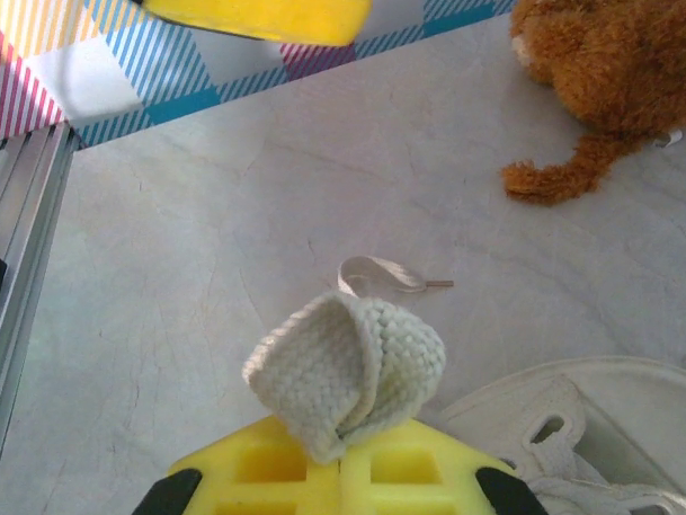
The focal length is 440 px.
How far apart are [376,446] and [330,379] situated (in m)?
0.016

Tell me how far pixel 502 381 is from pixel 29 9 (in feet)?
1.748

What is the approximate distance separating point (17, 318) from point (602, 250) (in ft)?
1.346

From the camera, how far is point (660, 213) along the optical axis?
282 millimetres

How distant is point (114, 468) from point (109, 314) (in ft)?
0.363

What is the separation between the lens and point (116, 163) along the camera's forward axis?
430 mm

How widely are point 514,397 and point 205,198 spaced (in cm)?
28.5

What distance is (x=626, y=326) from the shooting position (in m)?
0.241

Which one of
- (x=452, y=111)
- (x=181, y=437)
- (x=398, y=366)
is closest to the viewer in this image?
(x=398, y=366)

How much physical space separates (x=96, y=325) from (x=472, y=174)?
0.963ft

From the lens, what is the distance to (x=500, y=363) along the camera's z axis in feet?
0.787

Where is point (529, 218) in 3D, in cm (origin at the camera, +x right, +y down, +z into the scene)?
(12.5, -2.6, 29.8)

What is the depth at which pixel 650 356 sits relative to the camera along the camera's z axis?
0.751 feet

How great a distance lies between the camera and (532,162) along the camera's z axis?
1.081 ft

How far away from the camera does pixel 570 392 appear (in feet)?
0.587

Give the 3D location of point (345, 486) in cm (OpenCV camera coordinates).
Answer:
(0.0, 3.1, 6.0)

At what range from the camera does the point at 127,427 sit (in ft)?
0.830

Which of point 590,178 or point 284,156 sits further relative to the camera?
point 284,156

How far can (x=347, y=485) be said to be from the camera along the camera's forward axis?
0.199 feet

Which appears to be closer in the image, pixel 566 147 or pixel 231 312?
pixel 231 312

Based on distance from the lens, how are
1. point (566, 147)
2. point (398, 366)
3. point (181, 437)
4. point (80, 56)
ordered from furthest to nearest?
1. point (80, 56)
2. point (566, 147)
3. point (181, 437)
4. point (398, 366)

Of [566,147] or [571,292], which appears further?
[566,147]

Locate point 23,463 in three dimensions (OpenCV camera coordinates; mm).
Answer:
(-186, 120, 250)
